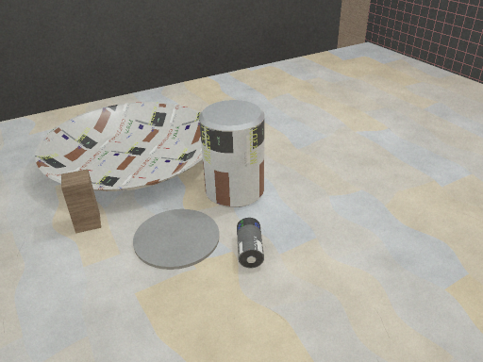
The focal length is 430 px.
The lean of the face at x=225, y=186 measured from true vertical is 0°.
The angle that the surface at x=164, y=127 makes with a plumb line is 57°.
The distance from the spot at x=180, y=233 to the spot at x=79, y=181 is 12.1 centimeters.
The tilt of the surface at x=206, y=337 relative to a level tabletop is 0°.
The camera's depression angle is 34°.
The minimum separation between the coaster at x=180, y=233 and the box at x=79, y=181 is 4.4 centimeters.
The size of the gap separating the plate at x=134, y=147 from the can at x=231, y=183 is 1.2 centimeters.
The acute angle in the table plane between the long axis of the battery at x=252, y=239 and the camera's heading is 2°.
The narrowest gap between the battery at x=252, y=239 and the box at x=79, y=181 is 15.6 centimeters.
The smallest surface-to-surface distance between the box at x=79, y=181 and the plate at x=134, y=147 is 0.5 centimeters.
